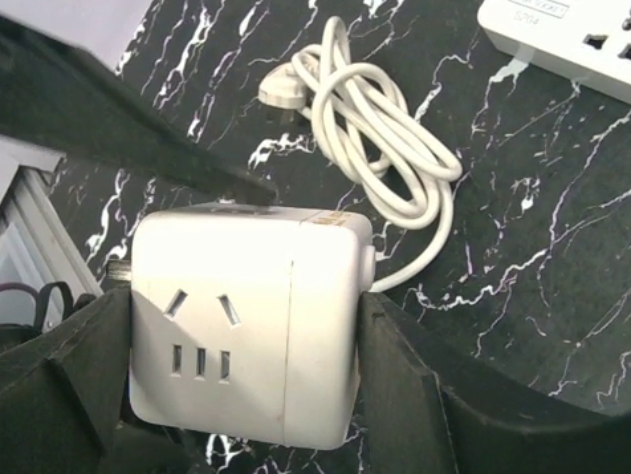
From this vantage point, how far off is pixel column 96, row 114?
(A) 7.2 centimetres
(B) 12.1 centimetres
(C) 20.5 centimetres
B
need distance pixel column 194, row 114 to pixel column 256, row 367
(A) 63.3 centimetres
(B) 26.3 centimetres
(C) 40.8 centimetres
C
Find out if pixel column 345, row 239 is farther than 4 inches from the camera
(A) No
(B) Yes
B
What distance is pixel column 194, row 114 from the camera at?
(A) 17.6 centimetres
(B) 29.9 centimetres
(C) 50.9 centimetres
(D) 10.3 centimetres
C
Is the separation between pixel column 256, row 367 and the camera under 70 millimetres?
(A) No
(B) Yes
A
